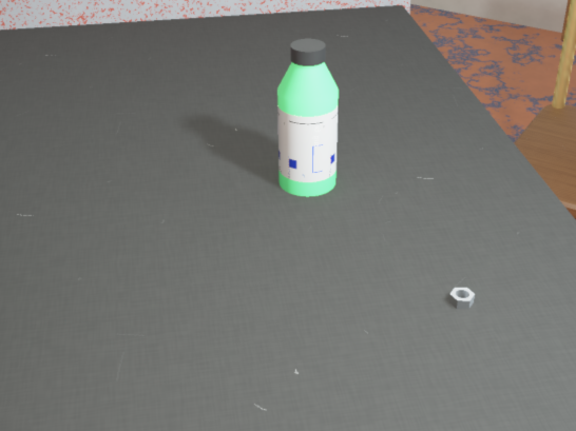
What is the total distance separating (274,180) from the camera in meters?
0.808

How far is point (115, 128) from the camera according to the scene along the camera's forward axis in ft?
2.954

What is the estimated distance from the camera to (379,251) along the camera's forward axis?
2.331 ft

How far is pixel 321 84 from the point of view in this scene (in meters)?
0.734

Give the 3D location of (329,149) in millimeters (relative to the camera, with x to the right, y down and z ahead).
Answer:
(37, -59, 767)

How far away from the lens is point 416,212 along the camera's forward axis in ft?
2.493

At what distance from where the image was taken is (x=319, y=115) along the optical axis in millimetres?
741

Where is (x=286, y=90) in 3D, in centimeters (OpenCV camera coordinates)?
(-0.1, -10.8, 74.0)

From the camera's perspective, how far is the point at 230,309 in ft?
2.129

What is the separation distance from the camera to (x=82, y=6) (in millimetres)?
1139

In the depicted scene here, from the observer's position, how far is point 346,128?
0.897m
